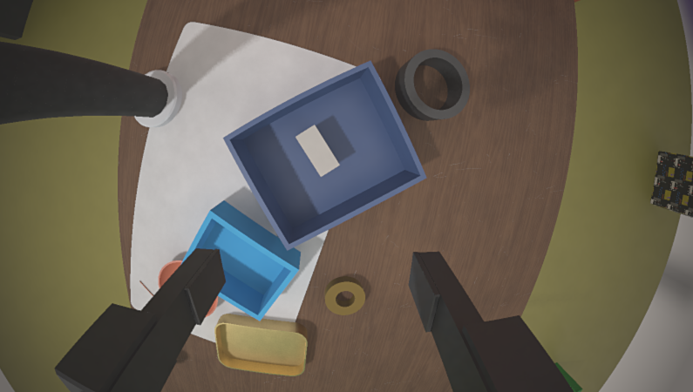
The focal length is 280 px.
For this image, determine the depth of the point at (639, 134). Answer in millimeters. Roughly is fine.
=> ~1268 mm
Tell me how far into the scene the point at (106, 219) sits, measured from the camera. Answer in millimeters. Roughly is fine.
=> ~999 mm
Measure the straight-line distance from the point at (106, 219) to the bin @ (353, 141). Answer in millimeters. Roughly is fine.
=> ~1337 mm
Looking at this photo, what's the depth of the block @ (317, 151) (millimeters)? Roughly is fine.
=> ~353 mm
Give the 3D distance separating the block @ (317, 151) and the tray @ (261, 345). Answer in millimeters. Roughly is fine.
=> ~372 mm
Farther one, the tray @ (261, 345) or the point at (135, 233)?
=> The tray @ (261, 345)
Is the bin @ (353, 141) more in the foreground than the point at (411, 349)? Yes or no?
=> Yes
